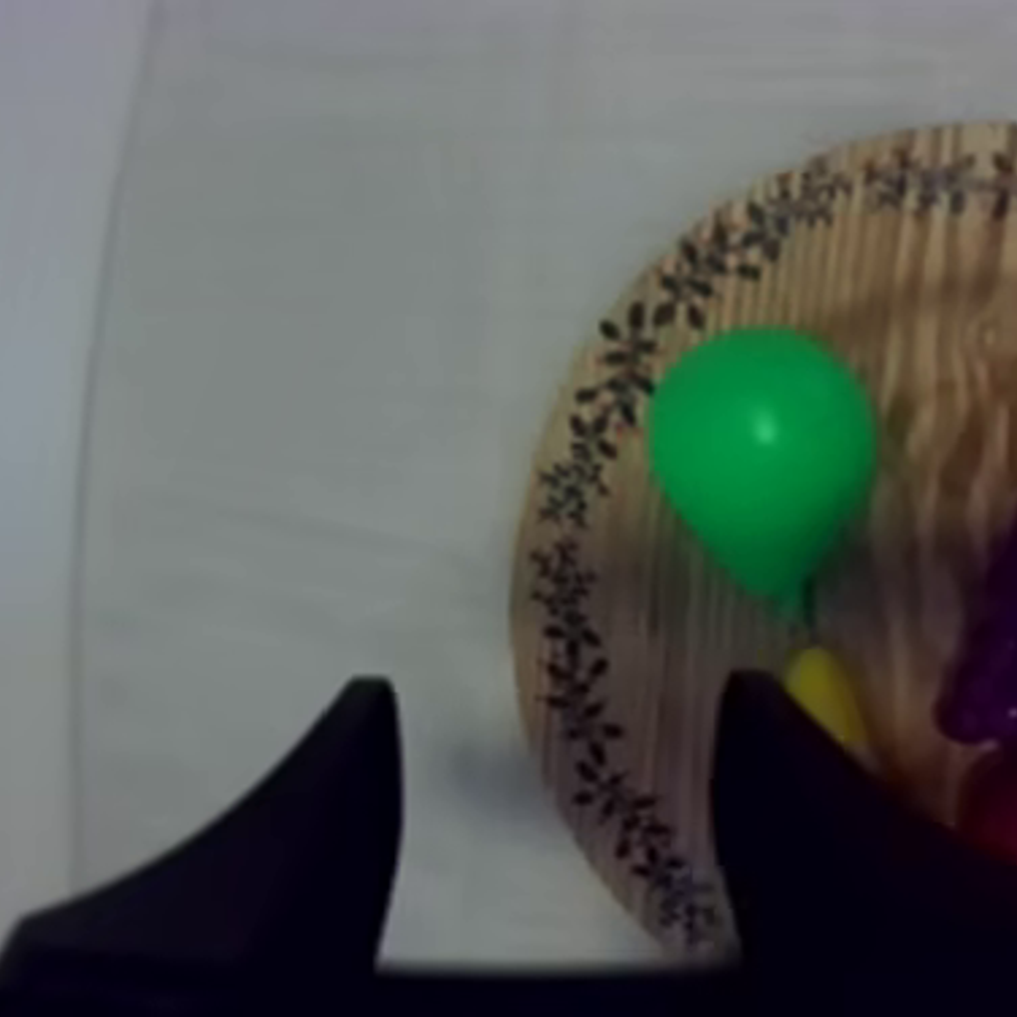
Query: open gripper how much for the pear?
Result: Measured across, the pear comes to 75 mm.
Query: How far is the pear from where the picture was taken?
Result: Along the camera's viewing axis, the pear is 305 mm out.
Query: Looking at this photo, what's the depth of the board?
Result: The z-distance from the camera to the board is 333 mm.
